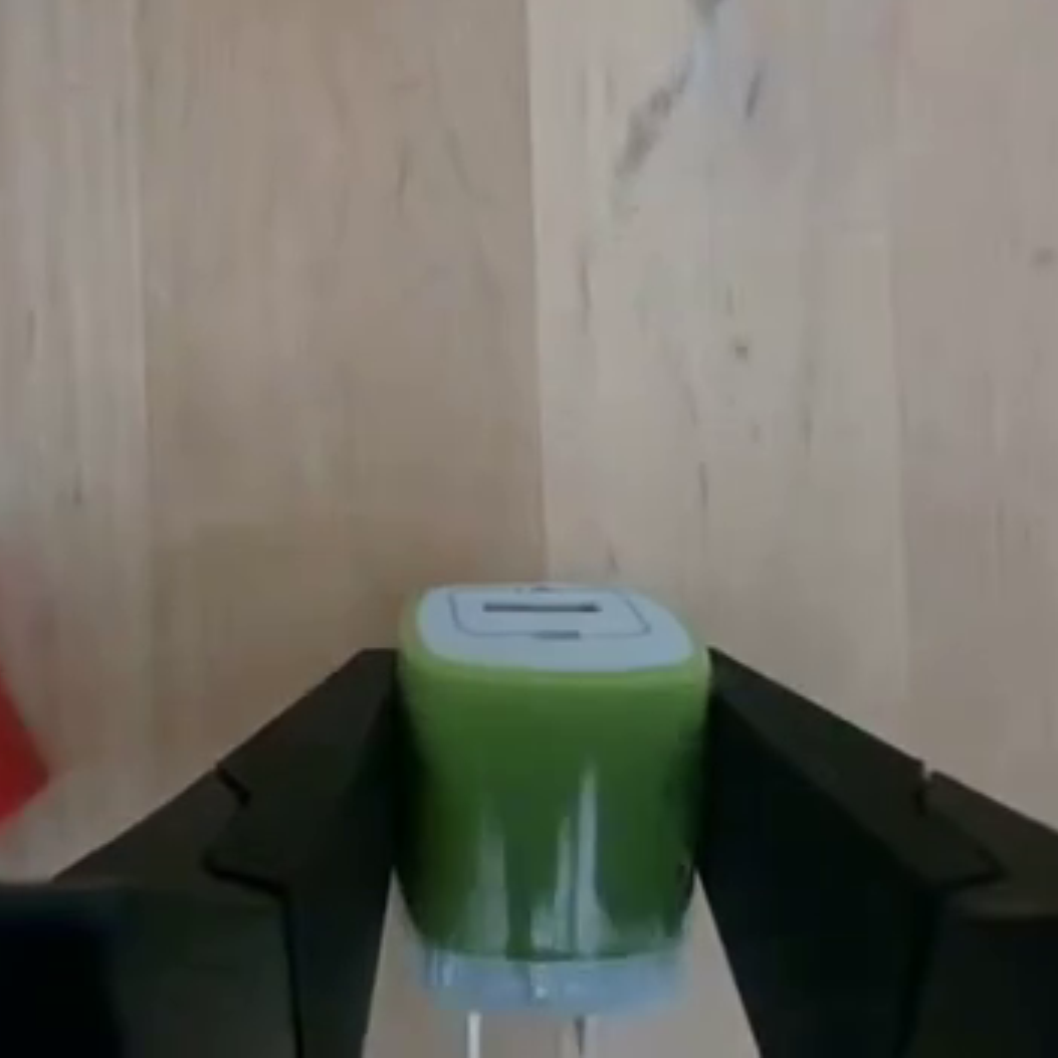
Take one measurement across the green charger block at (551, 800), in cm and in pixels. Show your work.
Real size ≈ 2.6 cm
Endpoints: (408, 800), (697, 800)
Size in pixels = 697 - 408 = 289 px
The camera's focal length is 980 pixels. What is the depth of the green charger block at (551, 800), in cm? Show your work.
Distance from the camera = focal length × real size / size in pixels = 980 × 2.6 / 289 = 8.8 cm
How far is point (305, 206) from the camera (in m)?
0.12
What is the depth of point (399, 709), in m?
0.09
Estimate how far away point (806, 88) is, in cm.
12.1
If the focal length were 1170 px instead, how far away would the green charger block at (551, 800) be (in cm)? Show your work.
Distance from the camera = focal length × real size / size in pixels = 1170 × 2.6 / 289 = 10.5 cm
